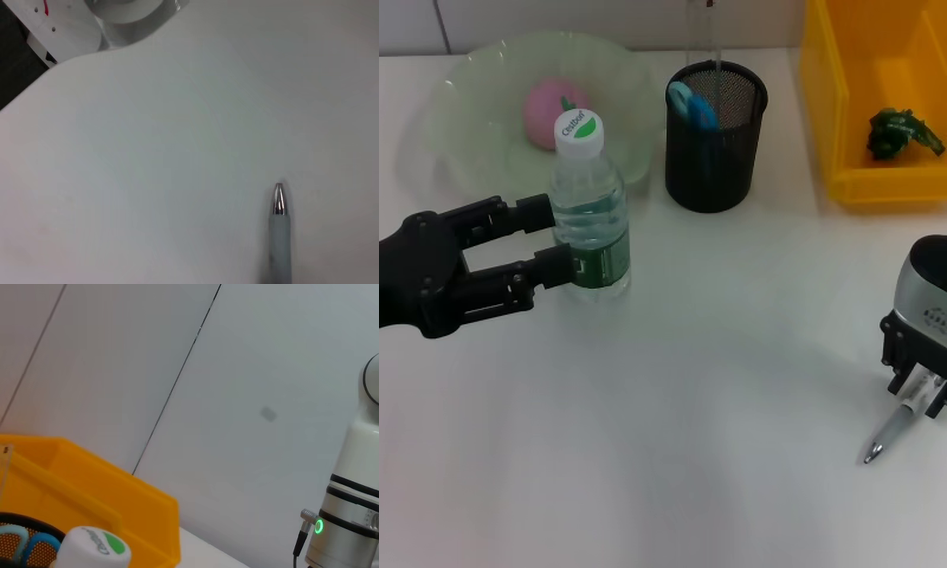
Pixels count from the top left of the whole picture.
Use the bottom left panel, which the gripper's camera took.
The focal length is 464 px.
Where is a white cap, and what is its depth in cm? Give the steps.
Location: (91, 546)
Opposite edges: (60, 547), (129, 547)
Apparent span = 129 - 60 = 69 px
True span ≈ 3.1 cm
Distance from the camera = focal length × true span / apparent span = 464 × 3.1 / 69 = 20.8 cm
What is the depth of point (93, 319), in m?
0.618
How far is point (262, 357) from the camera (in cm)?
90.3
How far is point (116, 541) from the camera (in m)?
0.224
